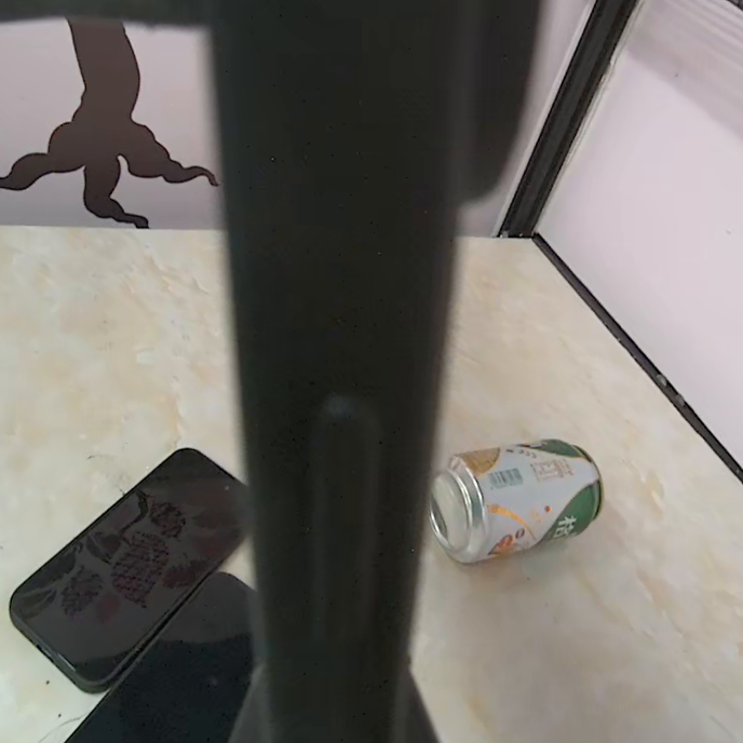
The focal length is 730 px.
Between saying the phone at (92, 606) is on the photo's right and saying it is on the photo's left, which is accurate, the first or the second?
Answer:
The second
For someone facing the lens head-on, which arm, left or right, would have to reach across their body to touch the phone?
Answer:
Left
